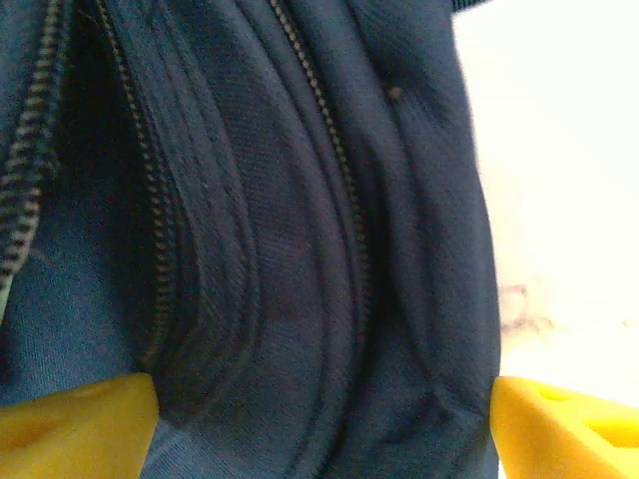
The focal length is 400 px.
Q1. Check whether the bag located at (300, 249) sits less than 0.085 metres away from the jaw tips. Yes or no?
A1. yes

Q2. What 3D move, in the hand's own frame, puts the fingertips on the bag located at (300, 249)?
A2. left 0.005 metres, up 0.034 metres and forward 0.008 metres

